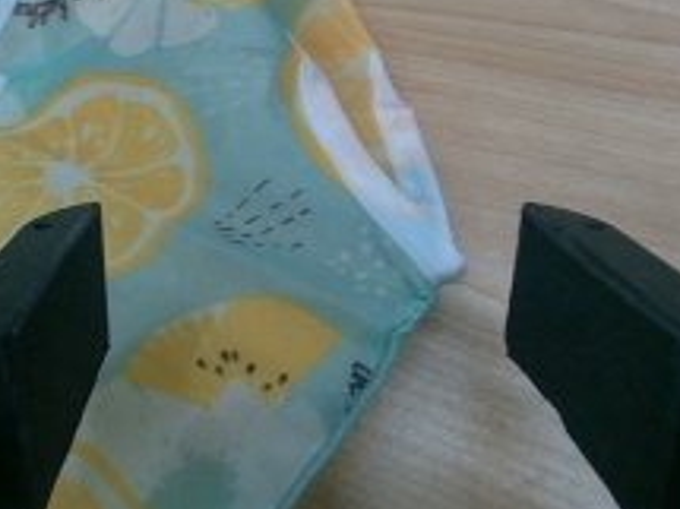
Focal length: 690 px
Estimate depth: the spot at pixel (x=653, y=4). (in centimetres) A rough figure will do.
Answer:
About 16 centimetres from the camera.
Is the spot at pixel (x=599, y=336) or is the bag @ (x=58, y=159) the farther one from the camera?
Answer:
The bag @ (x=58, y=159) is more distant.
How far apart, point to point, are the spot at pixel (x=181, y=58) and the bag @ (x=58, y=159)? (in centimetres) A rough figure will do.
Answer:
Estimated: 4 centimetres.
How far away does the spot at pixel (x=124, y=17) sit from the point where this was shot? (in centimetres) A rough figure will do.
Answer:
Roughly 16 centimetres from the viewpoint.
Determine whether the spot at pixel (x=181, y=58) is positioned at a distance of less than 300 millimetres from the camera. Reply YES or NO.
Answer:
YES
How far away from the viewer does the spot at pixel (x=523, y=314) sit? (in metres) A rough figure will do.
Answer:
The camera is 0.10 metres from the spot at pixel (x=523, y=314).
